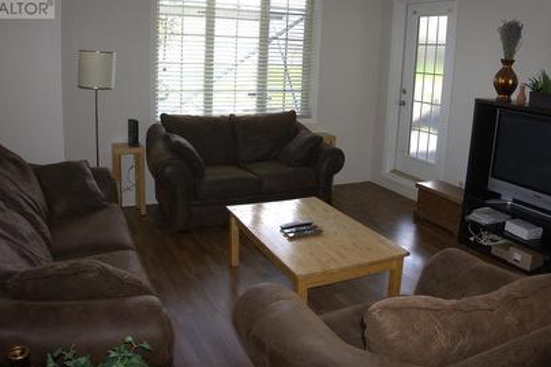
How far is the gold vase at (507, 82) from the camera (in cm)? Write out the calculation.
Opposite edges: (510, 59), (502, 100)
True size ≈ 32.2 cm
Size in pixels = √((510 − 502)² + (100 − 59)²) = 42 px
Focal length ≈ 520 px
Depth = focal length × true size / size in pixels = 520 × 32.2 / 42 = 398.7 cm
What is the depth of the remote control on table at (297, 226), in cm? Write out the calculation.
Opposite edges: (280, 230), (315, 225)
True size ≈ 21.6 cm
Size in pixels = √((315 − 280)² + (230 − 225)²) = 35 px
Depth = focal length × true size / size in pixels = 520 × 21.6 / 35 = 320.9 cm
